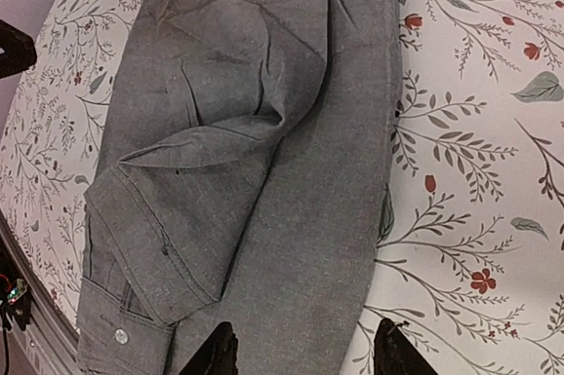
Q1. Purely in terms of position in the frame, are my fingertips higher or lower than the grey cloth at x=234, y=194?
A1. Lower

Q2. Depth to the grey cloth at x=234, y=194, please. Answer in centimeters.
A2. 19.8 centimeters

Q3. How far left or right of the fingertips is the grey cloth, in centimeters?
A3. Left: 4.0 centimeters

